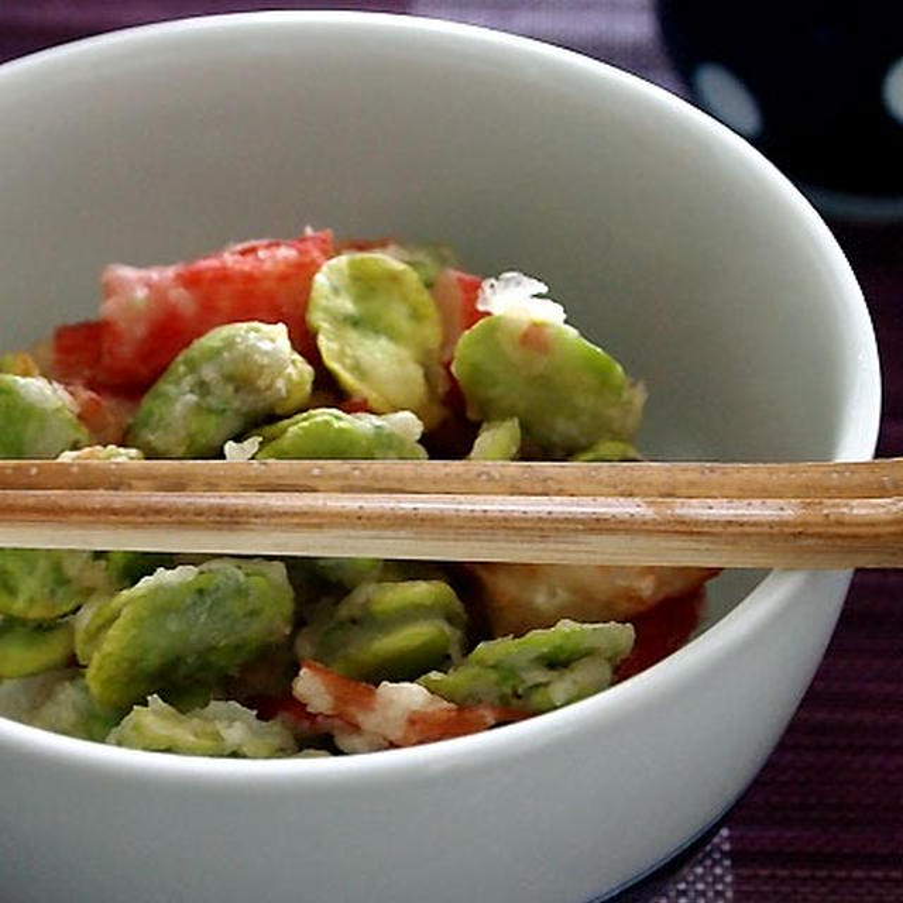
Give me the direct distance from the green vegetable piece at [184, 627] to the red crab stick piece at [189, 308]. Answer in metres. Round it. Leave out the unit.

0.06

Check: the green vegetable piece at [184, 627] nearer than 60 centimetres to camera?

Yes

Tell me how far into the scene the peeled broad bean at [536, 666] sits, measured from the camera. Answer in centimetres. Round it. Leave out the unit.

29

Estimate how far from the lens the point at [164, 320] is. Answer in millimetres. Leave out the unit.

330

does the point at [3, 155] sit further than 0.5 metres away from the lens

No

